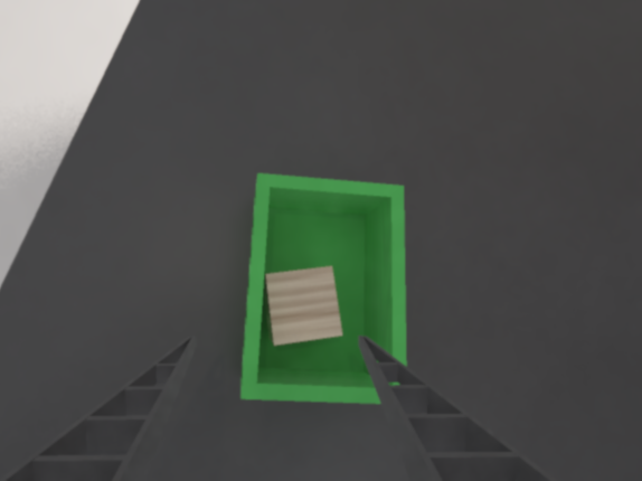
Give the straight-line distance between the bin at (361, 275) and the tool tip.
(a) 0.111 m (b) 0.055 m
a

How much up-down offset separates the point at (177, 460) from the TCP's approach line in the tool frame?
(a) down: 0.099 m (b) up: 0.099 m
a

What distance along the pointing axis separates the jaws from the point at (333, 188)?
(a) 0.064 m (b) 0.098 m
a

Gripper needs to face the point at (421, 358). What's the shift across and up/down?
(a) right: 0.093 m / up: 0.054 m (b) left: 0.093 m / down: 0.054 m (c) right: 0.093 m / down: 0.054 m (d) left: 0.093 m / up: 0.054 m
c

In the approach direction, what's the distance between the fingertips and the block at (301, 305)?
(a) 0.108 m (b) 0.226 m (c) 0.051 m
c

Robot, how far forward along the tool axis is the point at (421, 358) from your fingertips?
(a) 0.084 m (b) 0.042 m
a

Please state the horizontal and vertical adjustment that aligns the gripper's axis with the point at (333, 188).
(a) right: 0.031 m / up: 0.058 m (b) left: 0.031 m / up: 0.058 m (c) left: 0.031 m / down: 0.058 m (d) right: 0.031 m / down: 0.058 m
a

Does the ray from the fingers go within 0.03 m of the block at (301, 305)?
(a) Yes (b) No
a

